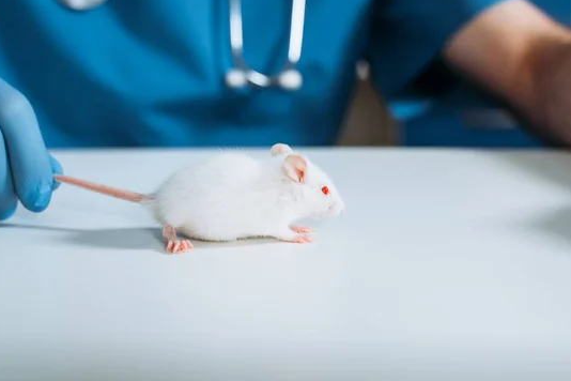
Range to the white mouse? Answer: 19 inches.
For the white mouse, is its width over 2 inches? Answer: No.
